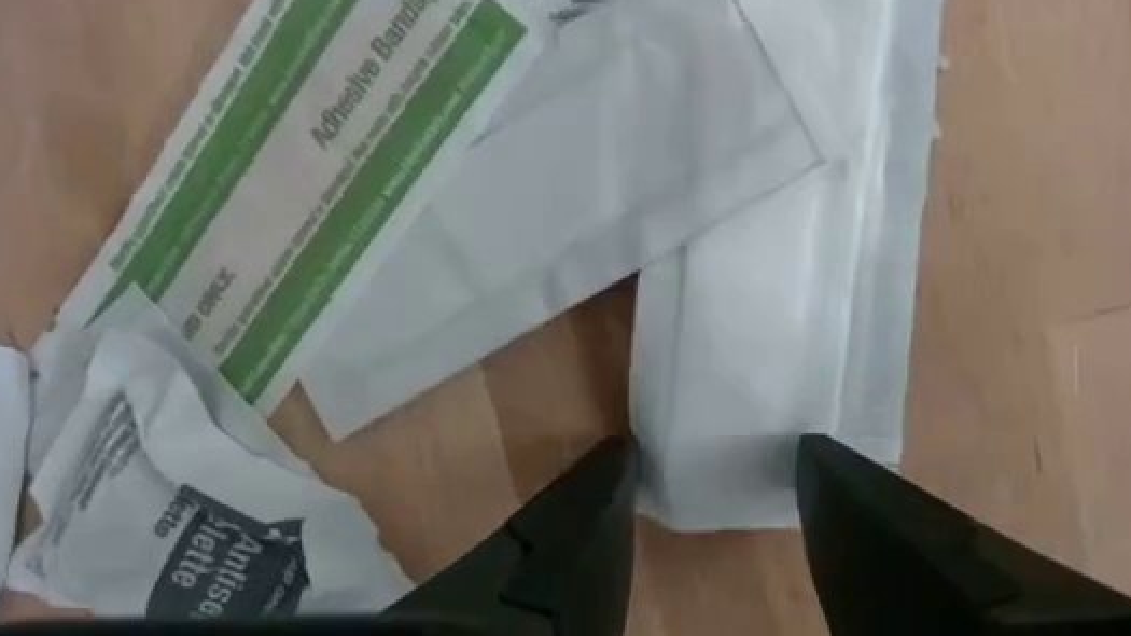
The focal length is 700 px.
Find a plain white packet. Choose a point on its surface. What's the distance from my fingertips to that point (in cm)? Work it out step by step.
Where the fingertips would meet: at (726, 463), depth ≈ 10.9 cm
Plain white packet: at (653, 134), depth ≈ 10.4 cm
Ahead = object depth - fingertip depth = 10.4 - 10.9 = -0.5 cm
Right of the fingertips ≈ -1.1 cm
Down from the fingertips ≈ -5.0 cm
Total distance = √(ahead² + right² + down²) = √((-0.5)² + (-1.1)² + (-5.0)²) = 5.1 cm
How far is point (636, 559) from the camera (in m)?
0.113
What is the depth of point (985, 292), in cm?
11.0
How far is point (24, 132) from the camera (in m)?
0.101
